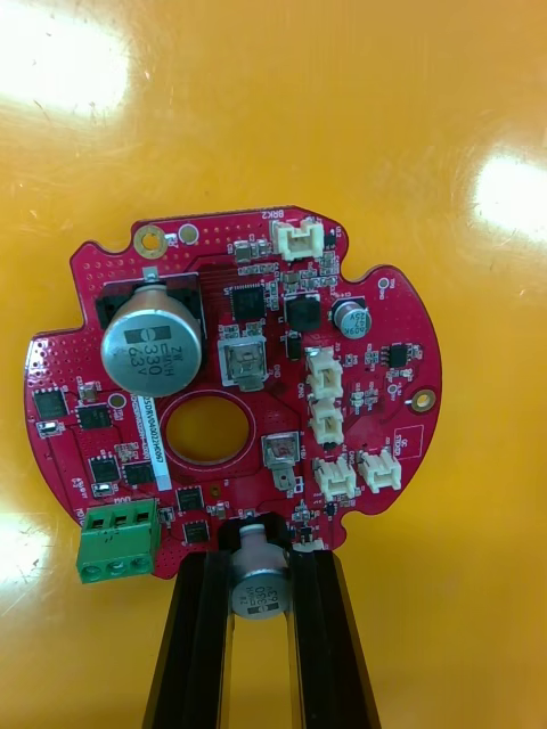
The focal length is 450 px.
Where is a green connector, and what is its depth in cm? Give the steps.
Location: (128, 538)
Edge pixels: (80, 546), (160, 534)
Apparent span = sqrt((160 - 80)**2 + (546 - 534)**2) = 81 px
Real span ~ 1.7 cm
Distance = focal length * real span / apparent span = 450 * 1.7 / 81 = 9.4 cm
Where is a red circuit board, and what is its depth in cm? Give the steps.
Location: (384, 408)
Edge pixels: (27, 422), (438, 349)
Apparent span = sqrt((438 - 27)**2 + (422 - 349)**2) = 417 px
Real span ~ 8.9 cm
Distance = focal length * real span / apparent span = 450 * 8.9 / 417 = 9.6 cm
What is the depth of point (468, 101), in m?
0.103
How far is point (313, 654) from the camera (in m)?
0.074
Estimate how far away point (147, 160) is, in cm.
8.9
